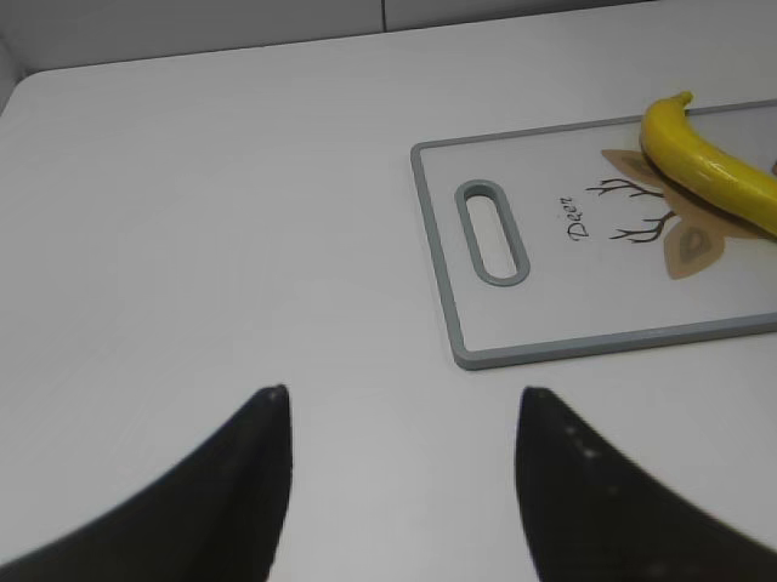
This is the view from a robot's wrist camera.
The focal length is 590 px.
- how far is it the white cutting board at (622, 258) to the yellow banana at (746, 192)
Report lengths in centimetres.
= 9.6
